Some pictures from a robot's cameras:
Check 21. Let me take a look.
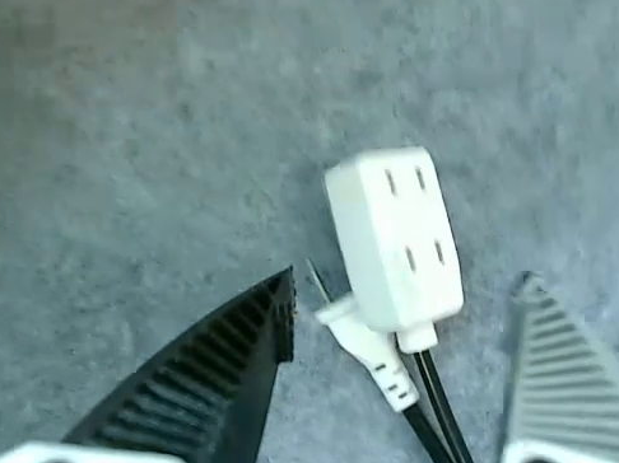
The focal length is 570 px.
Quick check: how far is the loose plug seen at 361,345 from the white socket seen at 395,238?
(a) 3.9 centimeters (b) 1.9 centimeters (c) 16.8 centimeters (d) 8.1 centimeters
a

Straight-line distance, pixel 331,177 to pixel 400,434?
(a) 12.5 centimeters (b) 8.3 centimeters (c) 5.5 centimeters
b

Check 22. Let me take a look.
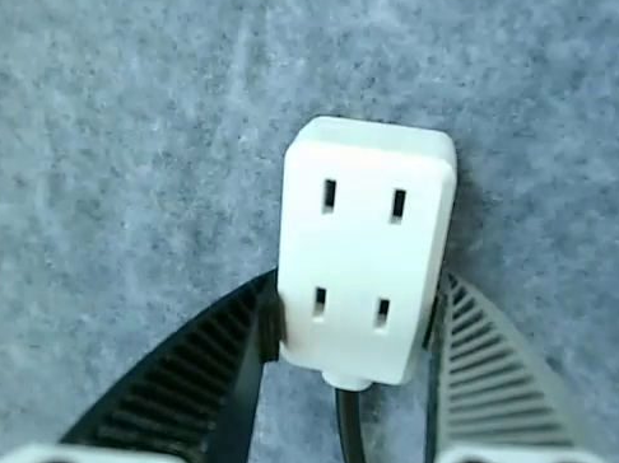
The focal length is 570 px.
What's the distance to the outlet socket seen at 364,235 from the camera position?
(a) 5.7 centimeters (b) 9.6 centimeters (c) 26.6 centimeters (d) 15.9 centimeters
b

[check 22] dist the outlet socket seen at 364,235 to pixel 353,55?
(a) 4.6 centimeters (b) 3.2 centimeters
b

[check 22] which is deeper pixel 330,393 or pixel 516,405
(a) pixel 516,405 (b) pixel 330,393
b

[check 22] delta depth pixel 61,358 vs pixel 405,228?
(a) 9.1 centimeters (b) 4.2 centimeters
b

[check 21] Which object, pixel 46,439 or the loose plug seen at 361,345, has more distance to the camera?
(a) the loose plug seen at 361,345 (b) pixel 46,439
b

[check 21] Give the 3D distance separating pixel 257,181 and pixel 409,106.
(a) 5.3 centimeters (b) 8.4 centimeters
a

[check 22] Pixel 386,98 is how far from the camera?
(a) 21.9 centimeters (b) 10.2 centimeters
b

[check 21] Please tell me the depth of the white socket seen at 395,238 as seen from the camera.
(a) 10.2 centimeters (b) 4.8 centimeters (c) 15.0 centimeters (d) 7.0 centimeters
c

